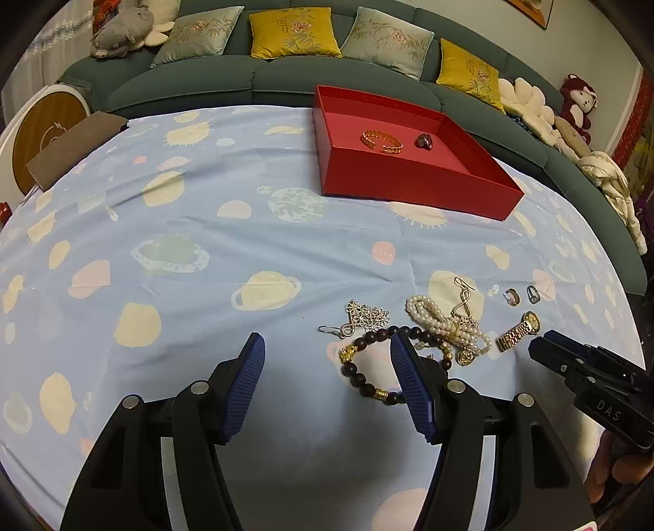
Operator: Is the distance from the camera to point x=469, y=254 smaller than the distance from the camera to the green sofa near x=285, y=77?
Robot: Yes
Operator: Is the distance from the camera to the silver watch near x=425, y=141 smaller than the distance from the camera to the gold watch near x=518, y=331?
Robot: No
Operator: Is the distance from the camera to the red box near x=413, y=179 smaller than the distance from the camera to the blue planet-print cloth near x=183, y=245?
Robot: No
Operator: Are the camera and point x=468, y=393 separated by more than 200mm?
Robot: No
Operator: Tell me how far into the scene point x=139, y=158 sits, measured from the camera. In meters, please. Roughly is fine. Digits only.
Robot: 0.23
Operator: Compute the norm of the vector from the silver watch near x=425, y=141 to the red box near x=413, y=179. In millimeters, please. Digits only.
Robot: 181
